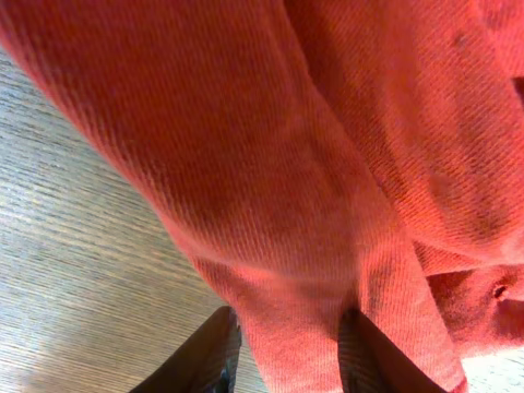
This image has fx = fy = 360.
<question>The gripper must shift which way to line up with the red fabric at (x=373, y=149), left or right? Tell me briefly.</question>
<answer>It's right for the red fabric at (x=373, y=149).</answer>
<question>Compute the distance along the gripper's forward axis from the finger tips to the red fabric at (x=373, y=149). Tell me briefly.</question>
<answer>The red fabric at (x=373, y=149): 2.1 cm.</answer>
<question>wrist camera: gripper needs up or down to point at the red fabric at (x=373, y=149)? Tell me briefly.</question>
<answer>Up, in the camera frame.</answer>
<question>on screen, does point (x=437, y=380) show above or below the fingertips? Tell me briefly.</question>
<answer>Point (x=437, y=380) appears below the fingertips in the photo.</answer>
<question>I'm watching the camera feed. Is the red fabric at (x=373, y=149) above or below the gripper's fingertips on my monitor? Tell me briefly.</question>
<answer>In the 2D image, the red fabric at (x=373, y=149) is above the gripper's fingertips.</answer>
